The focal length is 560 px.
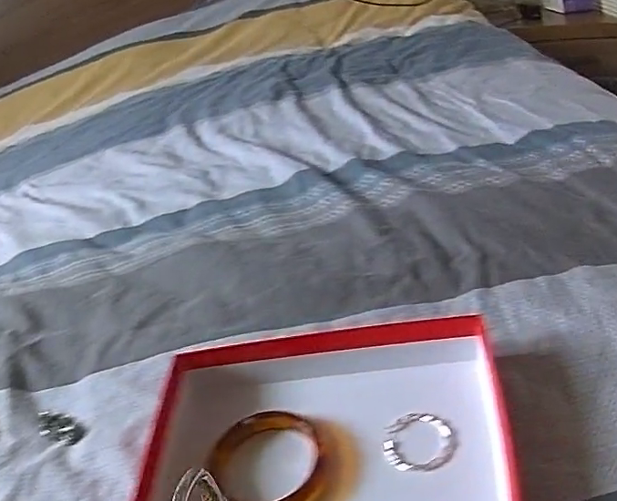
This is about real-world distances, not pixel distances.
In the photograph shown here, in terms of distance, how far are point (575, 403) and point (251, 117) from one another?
2.253ft

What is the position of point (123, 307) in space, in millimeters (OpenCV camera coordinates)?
(-170, 50, 497)

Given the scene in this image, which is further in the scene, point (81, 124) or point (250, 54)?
point (250, 54)

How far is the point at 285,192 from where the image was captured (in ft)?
2.00

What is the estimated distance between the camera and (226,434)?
13.10 inches

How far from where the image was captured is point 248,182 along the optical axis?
659 mm

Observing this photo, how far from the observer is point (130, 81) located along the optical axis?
51.26 inches

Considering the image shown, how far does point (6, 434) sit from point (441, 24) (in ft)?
3.85

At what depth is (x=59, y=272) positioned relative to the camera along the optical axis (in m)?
0.59

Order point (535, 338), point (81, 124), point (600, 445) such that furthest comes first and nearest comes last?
point (81, 124) → point (535, 338) → point (600, 445)

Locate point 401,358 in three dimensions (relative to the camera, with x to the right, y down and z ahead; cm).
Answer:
(6.0, 6.6, 35.2)

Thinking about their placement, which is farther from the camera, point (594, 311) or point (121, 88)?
point (121, 88)

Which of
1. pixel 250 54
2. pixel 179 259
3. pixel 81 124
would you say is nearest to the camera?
pixel 179 259

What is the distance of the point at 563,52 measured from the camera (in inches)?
57.18

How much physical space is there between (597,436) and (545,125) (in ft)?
1.48

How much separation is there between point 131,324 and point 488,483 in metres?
0.32

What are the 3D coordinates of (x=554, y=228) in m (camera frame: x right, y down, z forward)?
(0.212, -0.029, 0.452)

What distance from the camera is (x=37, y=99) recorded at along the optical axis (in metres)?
1.35

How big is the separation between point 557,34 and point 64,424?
5.278 ft

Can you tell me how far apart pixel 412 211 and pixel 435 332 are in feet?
0.63

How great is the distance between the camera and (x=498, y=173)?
1.810 feet

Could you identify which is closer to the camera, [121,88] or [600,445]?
[600,445]

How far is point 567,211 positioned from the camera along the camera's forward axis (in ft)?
1.54
